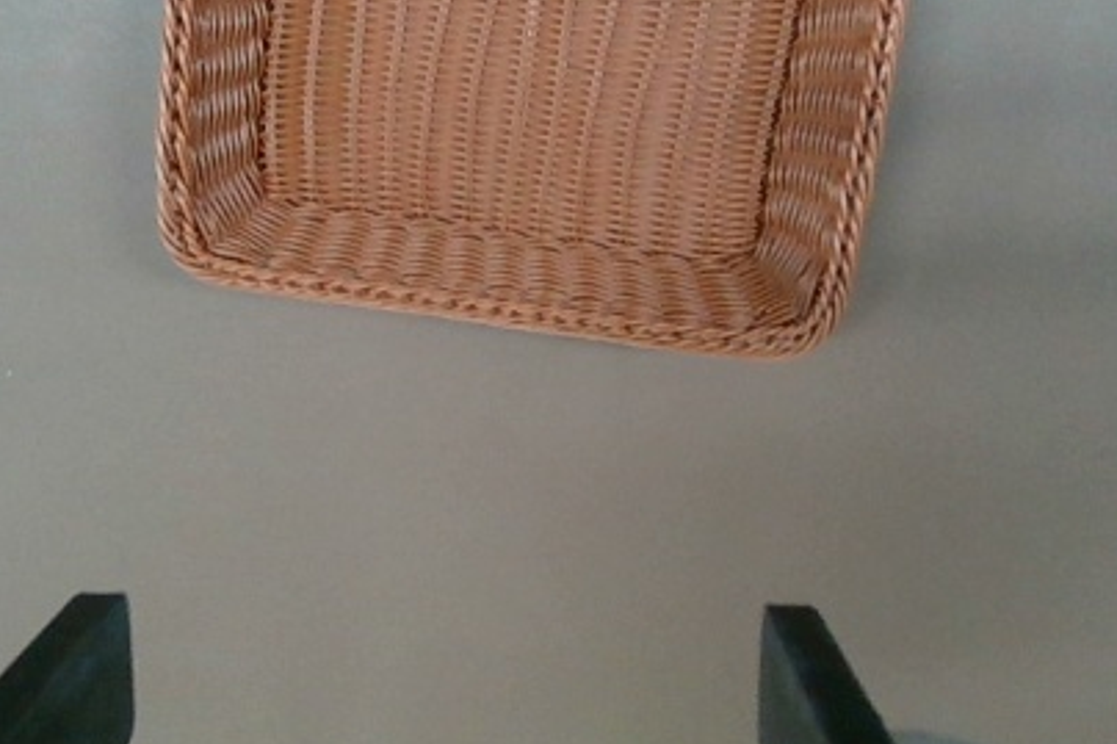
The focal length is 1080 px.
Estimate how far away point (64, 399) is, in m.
0.616
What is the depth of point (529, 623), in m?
0.643
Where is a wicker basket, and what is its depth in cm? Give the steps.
Pixel: (526, 64)
Edge pixels: (168, 12), (882, 114)
Span in pixels = √((882 − 168)² + (114 − 12)²) = 721 px
Real span ≈ 34.2 cm
Distance from the camera = focal length × real span ÷ span in pixels = 1080 × 34.2 ÷ 721 = 51.2 cm
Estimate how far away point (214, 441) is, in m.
0.620
